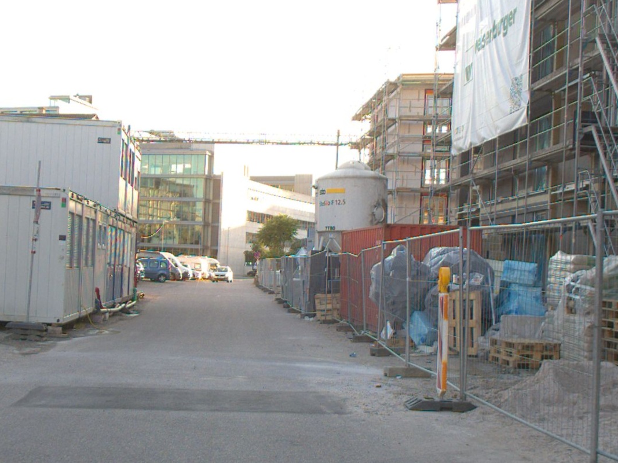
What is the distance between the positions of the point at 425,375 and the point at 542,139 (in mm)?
18661

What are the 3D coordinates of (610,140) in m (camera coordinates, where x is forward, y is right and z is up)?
(24.20, 7.56, 2.18)

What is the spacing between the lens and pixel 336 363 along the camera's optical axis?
1600 centimetres

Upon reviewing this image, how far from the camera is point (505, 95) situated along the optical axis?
31061 mm

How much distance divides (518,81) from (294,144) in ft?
37.5

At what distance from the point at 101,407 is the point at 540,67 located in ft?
80.3

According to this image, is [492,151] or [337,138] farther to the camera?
[337,138]

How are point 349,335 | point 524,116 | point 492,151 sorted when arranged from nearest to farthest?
point 349,335 < point 524,116 < point 492,151

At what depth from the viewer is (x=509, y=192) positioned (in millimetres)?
33327

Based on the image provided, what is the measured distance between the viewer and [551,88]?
28.5m

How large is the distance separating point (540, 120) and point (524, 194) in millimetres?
3518

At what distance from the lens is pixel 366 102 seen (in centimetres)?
6262

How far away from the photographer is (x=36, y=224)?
18.9 metres

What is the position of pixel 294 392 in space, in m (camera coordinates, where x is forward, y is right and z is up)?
(11.70, -0.18, -1.92)

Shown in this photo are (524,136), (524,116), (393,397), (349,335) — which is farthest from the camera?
(524,136)

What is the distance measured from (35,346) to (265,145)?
72.6ft

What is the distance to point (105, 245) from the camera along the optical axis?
26.5m

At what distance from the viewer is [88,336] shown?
20711mm

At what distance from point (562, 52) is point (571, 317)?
1556 centimetres

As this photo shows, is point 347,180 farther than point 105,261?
Yes

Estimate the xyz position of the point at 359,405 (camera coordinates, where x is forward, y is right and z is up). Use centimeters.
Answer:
(1053, 57, -188)

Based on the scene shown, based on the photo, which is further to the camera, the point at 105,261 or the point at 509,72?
the point at 509,72

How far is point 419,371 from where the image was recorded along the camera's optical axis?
554 inches
